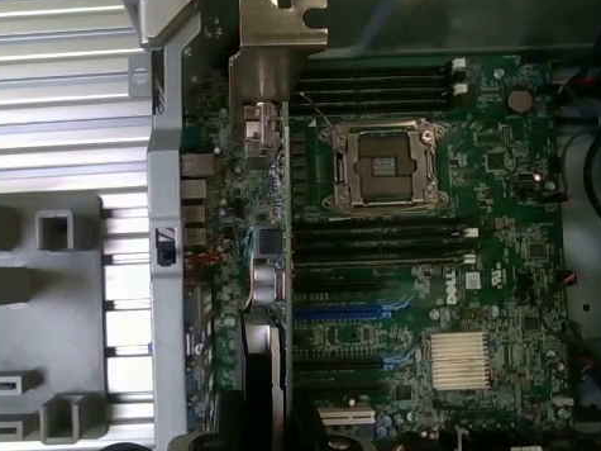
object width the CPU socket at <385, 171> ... 8.0 cm
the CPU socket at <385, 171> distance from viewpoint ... 40.2 cm
